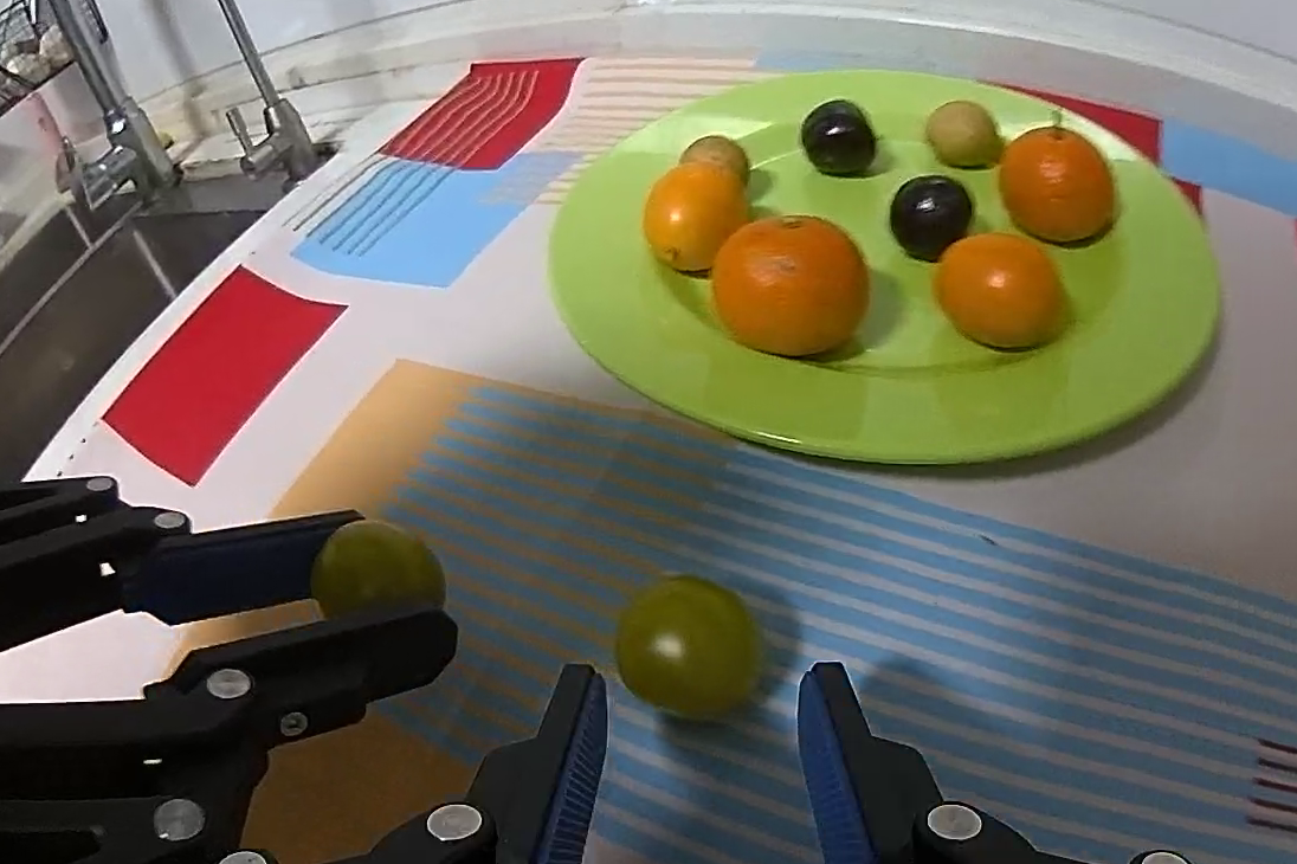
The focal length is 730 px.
Q: what depth is the green fruit at (688, 644) at
[cm]
A: Approximately 13.2 cm.
Q: I'm about to grab the green fruit at (688, 644). How wide is it in cm?
A: Approximately 2.8 cm.
Q: please estimate depth for the lime green plate
[cm]
A: Approximately 17.3 cm.
